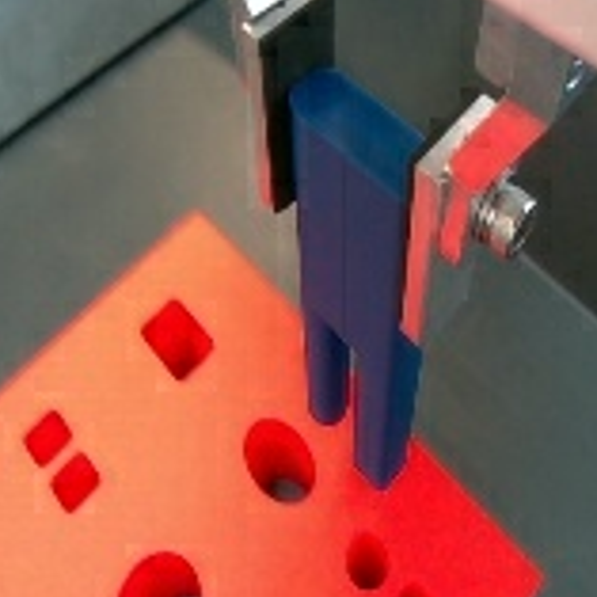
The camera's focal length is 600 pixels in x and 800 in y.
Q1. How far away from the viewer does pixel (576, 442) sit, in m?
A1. around 0.313 m

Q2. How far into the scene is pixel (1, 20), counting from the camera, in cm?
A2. around 46.2 cm

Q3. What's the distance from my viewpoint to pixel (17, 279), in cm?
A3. around 39.8 cm

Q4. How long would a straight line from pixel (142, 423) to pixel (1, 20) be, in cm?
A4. around 30.4 cm

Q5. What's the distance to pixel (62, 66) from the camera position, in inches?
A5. around 18.7 in

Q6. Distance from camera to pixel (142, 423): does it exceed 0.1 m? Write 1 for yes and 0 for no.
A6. 1

